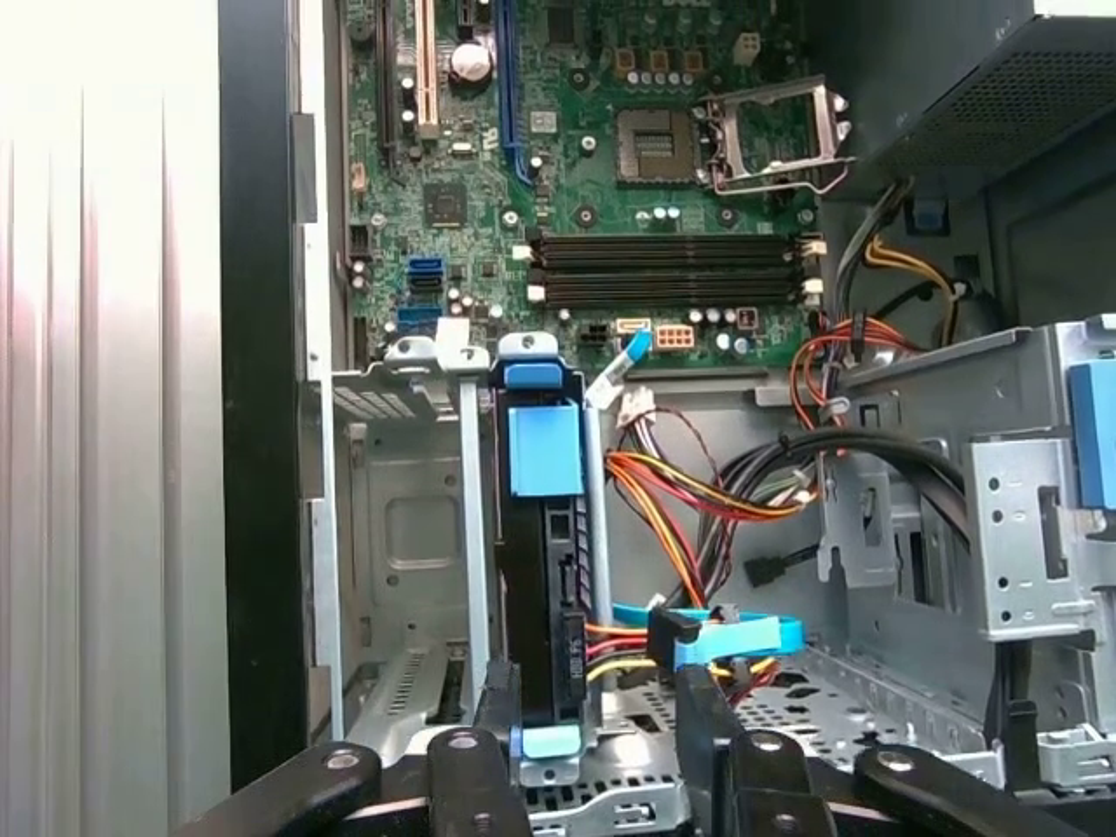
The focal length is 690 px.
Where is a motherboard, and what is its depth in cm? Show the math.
Location: (541, 187)
Opposite edges: (349, 184), (816, 184)
Span in pixels = 816 - 349 = 467 px
Real span ≈ 23.8 cm
Depth = focal length × real span / span in pixels = 690 × 23.8 / 467 = 35.2 cm
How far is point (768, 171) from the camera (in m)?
0.355
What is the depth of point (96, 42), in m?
0.358
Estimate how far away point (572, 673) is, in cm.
19.5
